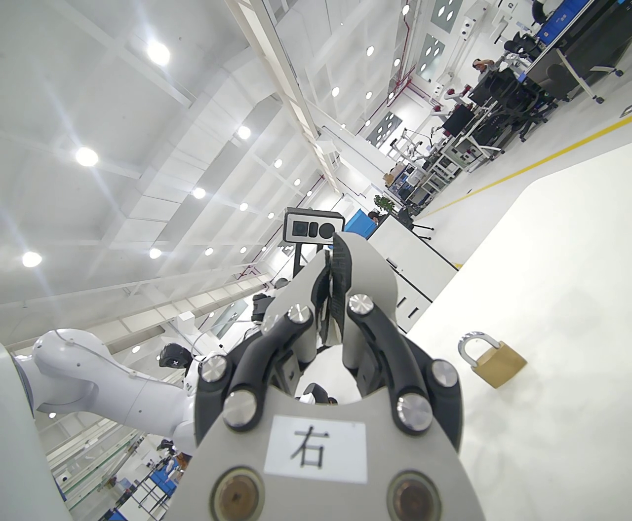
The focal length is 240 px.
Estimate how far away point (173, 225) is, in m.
4.577
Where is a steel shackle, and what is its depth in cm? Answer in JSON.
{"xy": [470, 335], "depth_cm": 24.3}
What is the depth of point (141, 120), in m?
3.039
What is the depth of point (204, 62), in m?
3.191
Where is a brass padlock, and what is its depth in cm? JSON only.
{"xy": [499, 364], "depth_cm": 23.2}
